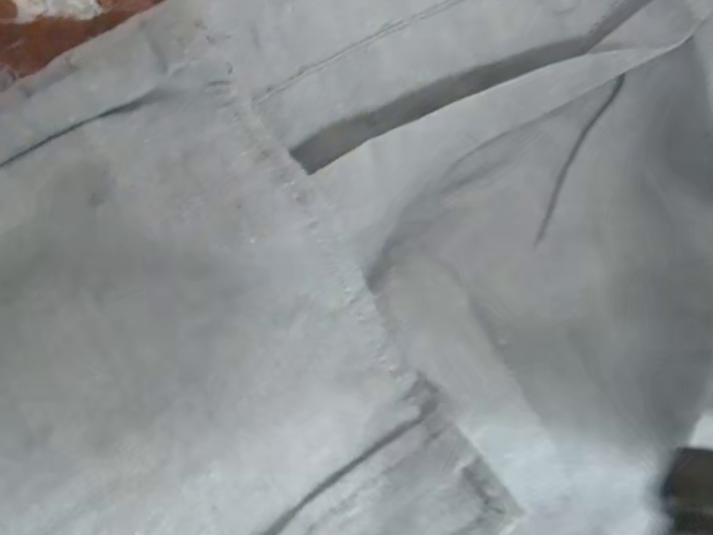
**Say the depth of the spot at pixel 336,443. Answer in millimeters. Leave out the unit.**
174

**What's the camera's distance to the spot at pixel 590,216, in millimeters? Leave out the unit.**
210

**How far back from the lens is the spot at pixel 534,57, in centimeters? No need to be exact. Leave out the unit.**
21

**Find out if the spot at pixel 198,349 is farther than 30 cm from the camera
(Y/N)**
N

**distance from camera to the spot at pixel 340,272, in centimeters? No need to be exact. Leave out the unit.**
17

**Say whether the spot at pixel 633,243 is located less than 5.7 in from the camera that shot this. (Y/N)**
N

